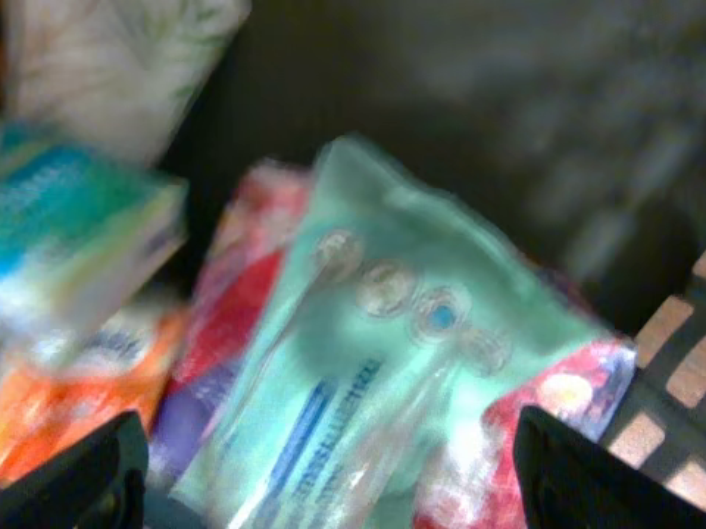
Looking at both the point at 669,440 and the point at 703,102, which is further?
the point at 703,102

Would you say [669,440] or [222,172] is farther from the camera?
[222,172]

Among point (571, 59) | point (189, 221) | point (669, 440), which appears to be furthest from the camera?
point (189, 221)

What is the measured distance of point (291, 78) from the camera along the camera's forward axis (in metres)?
0.175

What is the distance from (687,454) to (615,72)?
0.400 ft

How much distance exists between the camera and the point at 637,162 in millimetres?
172

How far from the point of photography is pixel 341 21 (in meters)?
0.169

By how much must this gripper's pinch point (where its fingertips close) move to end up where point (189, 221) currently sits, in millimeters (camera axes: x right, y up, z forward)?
(-61, 52, 95)

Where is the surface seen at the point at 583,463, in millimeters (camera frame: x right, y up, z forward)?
(34, -29, 71)

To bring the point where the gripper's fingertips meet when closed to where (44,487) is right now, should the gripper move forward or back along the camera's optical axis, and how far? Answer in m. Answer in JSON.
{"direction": "back", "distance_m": 0.030}

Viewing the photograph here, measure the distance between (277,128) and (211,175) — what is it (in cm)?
3.2

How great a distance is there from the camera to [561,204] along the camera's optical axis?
0.587 ft

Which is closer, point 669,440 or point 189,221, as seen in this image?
point 669,440

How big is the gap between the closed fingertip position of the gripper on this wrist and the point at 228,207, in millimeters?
117

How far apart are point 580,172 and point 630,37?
0.046m

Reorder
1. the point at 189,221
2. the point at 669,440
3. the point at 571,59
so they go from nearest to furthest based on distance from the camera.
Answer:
1. the point at 669,440
2. the point at 571,59
3. the point at 189,221

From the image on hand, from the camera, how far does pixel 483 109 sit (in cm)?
17.2

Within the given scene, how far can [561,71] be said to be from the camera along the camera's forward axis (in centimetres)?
16.6

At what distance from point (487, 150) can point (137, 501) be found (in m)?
0.153

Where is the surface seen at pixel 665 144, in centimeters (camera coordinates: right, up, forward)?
(10.9, 4.2, 17.0)

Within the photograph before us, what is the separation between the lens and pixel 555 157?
174 mm

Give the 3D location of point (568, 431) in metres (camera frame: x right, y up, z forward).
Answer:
(0.036, -0.028, 0.081)

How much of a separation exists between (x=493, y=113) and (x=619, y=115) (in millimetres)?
43

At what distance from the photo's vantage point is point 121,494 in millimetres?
85

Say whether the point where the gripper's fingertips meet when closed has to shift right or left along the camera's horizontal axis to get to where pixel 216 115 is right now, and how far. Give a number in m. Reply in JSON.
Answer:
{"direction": "left", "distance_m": 0.047}

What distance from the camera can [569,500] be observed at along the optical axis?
0.072 meters
